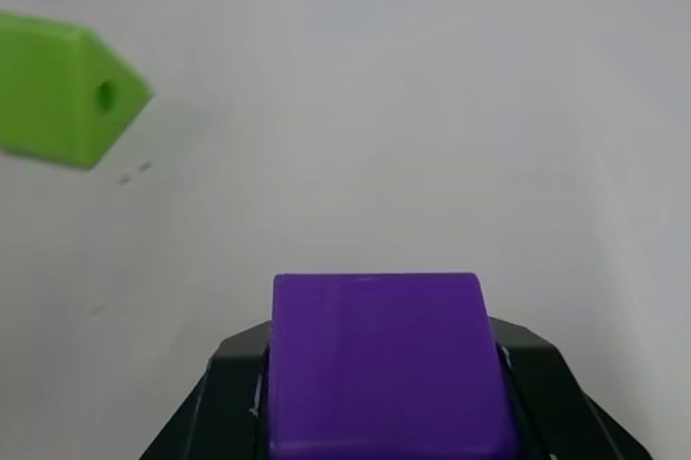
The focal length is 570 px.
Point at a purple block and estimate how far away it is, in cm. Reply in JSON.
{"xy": [393, 441], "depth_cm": 6.4}
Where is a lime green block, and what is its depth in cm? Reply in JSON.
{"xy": [63, 95], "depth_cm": 13.5}
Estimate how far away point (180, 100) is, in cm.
15.3
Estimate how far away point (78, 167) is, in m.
0.140
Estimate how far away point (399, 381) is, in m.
0.068
